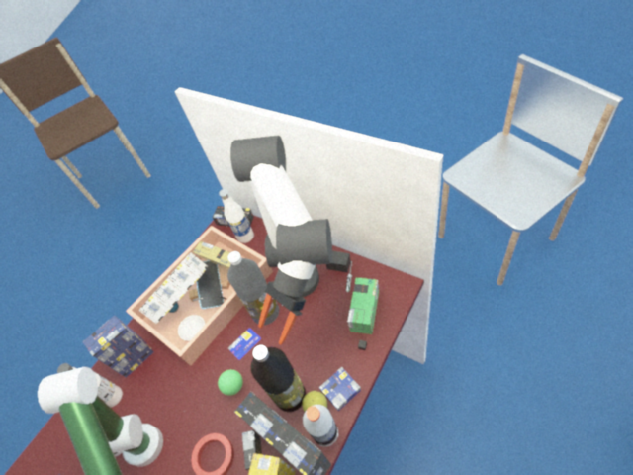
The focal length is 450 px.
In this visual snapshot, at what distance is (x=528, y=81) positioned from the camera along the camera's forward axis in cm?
181.8

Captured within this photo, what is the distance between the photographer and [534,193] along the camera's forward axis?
73.25 inches

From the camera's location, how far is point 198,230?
8.747 ft

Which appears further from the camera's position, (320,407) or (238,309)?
(238,309)

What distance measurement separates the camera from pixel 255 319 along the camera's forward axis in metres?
1.328

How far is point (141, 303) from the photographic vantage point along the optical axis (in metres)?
1.399

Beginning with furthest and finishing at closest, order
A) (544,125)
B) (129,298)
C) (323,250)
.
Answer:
(129,298), (544,125), (323,250)

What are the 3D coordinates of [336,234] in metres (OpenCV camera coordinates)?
(0.067, -0.011, 1.471)

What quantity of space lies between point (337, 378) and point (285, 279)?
0.384 m

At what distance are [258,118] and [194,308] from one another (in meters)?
0.635

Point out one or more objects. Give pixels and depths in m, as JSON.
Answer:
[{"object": "phone", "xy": [210, 287], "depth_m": 1.416}, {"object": "bottle", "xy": [250, 287], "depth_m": 1.179}]

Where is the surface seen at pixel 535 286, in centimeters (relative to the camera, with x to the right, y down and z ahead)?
(103.4, 23.1, 211.0)

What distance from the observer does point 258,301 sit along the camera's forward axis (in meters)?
1.241

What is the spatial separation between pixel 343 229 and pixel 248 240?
347 millimetres

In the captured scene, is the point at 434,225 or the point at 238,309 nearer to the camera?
the point at 434,225

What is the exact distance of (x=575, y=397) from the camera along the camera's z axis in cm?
180.6

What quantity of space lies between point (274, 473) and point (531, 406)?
4.271 feet

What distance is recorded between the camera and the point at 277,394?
41.94 inches
